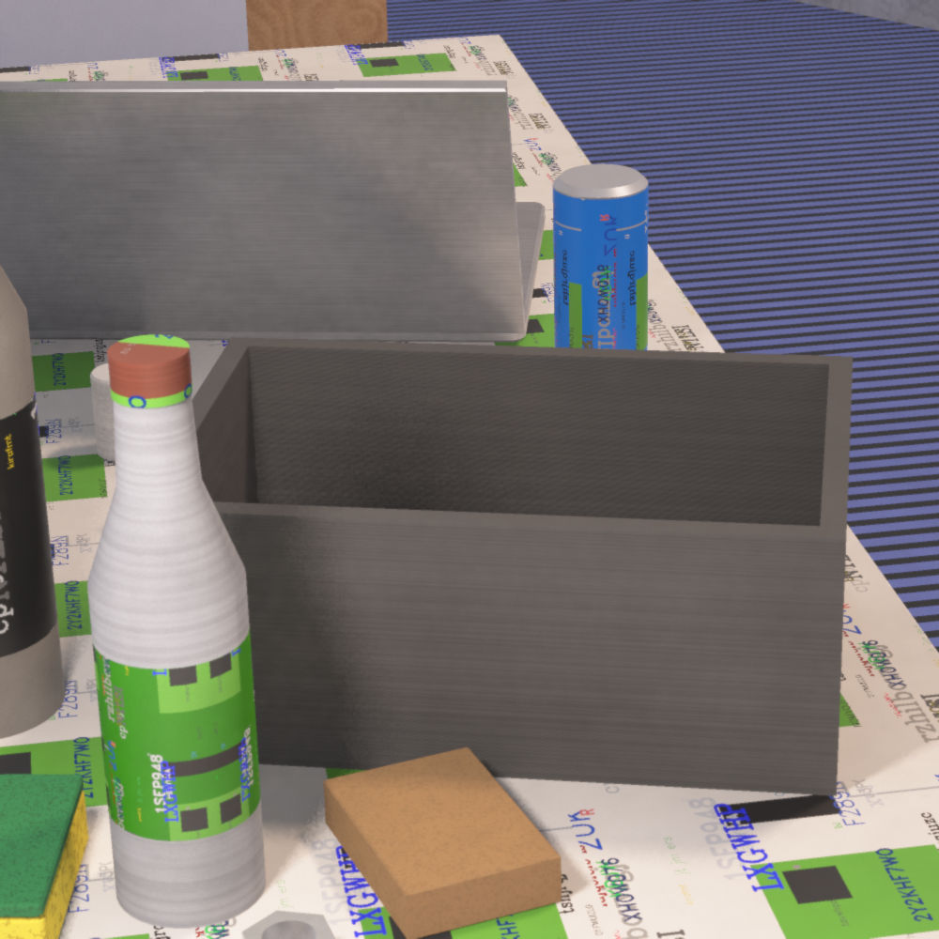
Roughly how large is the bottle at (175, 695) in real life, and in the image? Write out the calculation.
Physical span: about 23.5 cm
Edges: (147, 336), (193, 926)
Span in pixels = sqrt((193 - 147)^2 + (926 - 336)^2) = 592 px
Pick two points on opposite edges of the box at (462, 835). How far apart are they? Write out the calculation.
Physical span: about 7.3 cm
Edges: (354, 863), (529, 819)
Span in pixels = sqrt((529 - 354)^2 + (863 - 819)^2) = 180 px
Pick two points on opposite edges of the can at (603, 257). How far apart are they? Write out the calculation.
Physical span: about 5.2 cm
Edges: (553, 257), (647, 257)
Span in pixels = 647 - 553 = 94 px
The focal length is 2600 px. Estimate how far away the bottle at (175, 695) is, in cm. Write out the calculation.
Distance = focal length * physical span / span in pixels = 2600 * 23.5 / 592 = 103.2 cm
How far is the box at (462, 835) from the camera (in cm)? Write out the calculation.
Distance = focal length * physical span / span in pixels = 2600 * 7.3 / 180 = 105.4 cm
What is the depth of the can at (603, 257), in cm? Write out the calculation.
Distance = focal length * physical span / span in pixels = 2600 * 5.2 / 94 = 143.8 cm
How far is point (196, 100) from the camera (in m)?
1.42
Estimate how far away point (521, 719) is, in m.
1.10
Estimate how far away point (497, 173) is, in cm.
145.7
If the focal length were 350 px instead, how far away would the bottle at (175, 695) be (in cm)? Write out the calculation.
Distance = focal length * physical span / span in pixels = 350 * 23.5 / 592 = 13.9 cm
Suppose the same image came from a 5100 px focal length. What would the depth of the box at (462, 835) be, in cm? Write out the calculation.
Distance = focal length * physical span / span in pixels = 5100 * 7.3 / 180 = 206.8 cm
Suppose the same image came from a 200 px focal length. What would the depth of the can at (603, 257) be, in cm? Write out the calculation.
Distance = focal length * physical span / span in pixels = 200 * 5.2 / 94 = 11.1 cm
